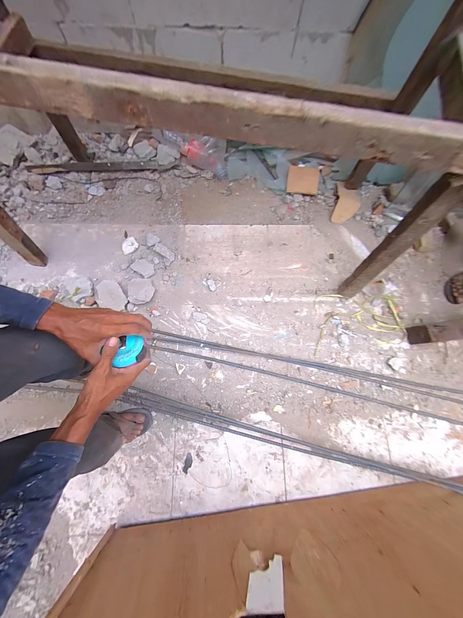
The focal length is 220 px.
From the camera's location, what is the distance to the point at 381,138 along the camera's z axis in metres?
0.377

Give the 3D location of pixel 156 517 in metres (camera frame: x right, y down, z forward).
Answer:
(-0.259, 0.713, 0.763)

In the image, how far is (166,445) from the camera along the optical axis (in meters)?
0.827

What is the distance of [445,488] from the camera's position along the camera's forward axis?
2.432ft

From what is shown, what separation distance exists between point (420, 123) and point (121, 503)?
1.273m

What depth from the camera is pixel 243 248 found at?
1047mm

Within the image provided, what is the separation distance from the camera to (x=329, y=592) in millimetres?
469

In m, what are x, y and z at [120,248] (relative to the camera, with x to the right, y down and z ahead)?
(-0.520, -0.282, 1.040)

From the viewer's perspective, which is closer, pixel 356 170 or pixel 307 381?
pixel 307 381

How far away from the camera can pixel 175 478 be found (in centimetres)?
80.0

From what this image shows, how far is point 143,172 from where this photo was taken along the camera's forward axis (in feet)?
3.781

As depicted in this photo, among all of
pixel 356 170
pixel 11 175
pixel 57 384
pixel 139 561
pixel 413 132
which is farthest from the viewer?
pixel 11 175

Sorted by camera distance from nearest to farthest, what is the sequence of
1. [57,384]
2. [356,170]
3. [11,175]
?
[57,384] → [356,170] → [11,175]

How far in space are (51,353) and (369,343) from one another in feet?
3.508

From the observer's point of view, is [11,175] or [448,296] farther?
[11,175]

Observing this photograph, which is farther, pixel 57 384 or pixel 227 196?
pixel 227 196

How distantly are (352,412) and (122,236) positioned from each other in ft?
4.127

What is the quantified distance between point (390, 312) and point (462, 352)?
342 mm

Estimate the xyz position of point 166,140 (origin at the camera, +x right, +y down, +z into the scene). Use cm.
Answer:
(-33.3, -86.4, 113.6)

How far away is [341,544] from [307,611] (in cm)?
20.3

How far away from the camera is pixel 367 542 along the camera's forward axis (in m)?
0.580

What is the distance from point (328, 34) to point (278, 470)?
1.644 m

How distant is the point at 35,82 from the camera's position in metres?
0.358
